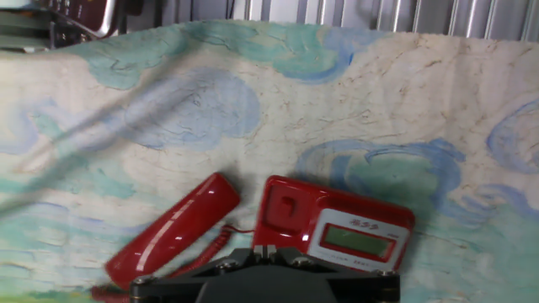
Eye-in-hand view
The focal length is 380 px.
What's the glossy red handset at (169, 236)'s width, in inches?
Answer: Close to 1.8 inches.
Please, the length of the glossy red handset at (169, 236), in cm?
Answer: I make the glossy red handset at (169, 236) about 18.3 centimetres.
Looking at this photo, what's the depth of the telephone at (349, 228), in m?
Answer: 0.391 metres.
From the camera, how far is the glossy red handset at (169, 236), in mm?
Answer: Around 429 millimetres.
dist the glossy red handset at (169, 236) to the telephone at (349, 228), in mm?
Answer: It's about 199 millimetres.
